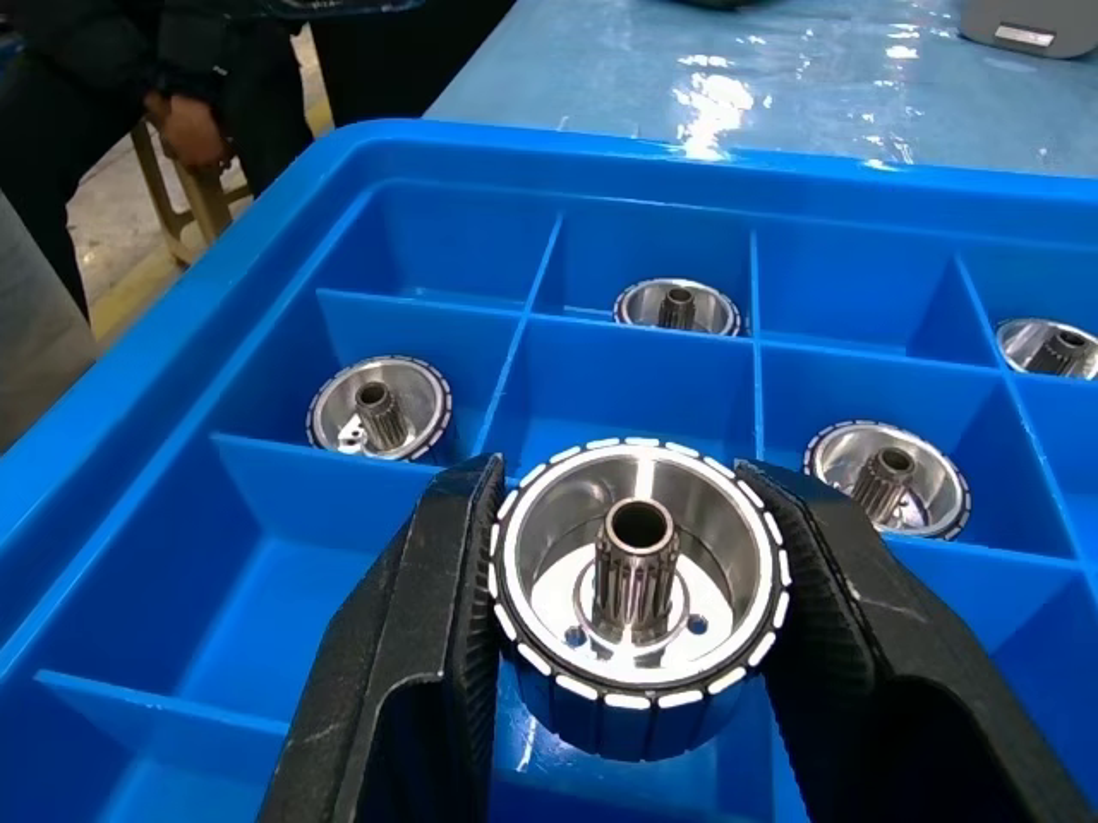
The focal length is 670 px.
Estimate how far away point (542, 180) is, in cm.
18.3
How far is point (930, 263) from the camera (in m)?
0.175
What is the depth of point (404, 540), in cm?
7.5
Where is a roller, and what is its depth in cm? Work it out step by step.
Location: (639, 594)
Opposite edges: (594, 441), (696, 747)
Size in the image = √((696 - 594)² + (747 - 441)²) = 323 px
Actual size ≈ 3.9 cm
Distance from the camera = focal length × actual size / size in the image = 670 × 3.9 / 323 = 8.1 cm
